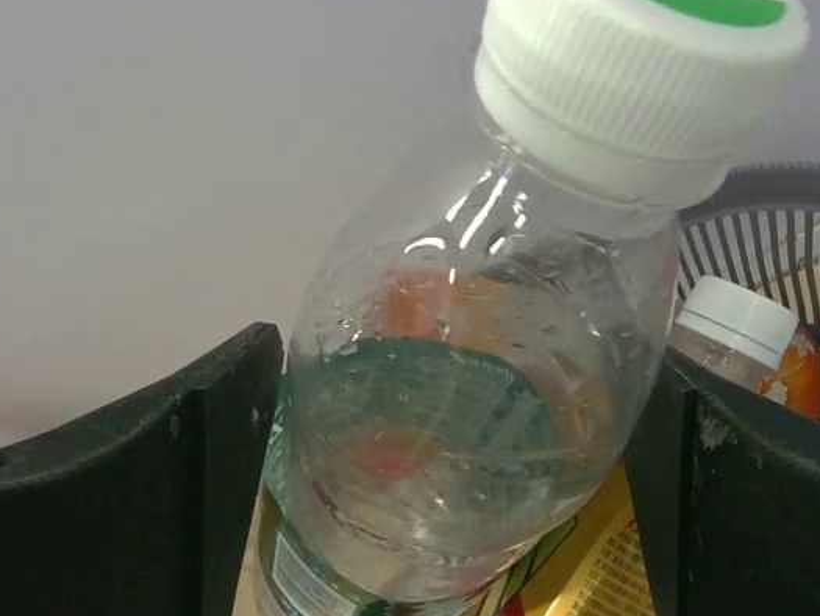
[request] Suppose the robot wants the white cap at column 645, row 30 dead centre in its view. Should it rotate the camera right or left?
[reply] Right
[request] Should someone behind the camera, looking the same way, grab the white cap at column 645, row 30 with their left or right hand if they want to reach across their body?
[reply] Left
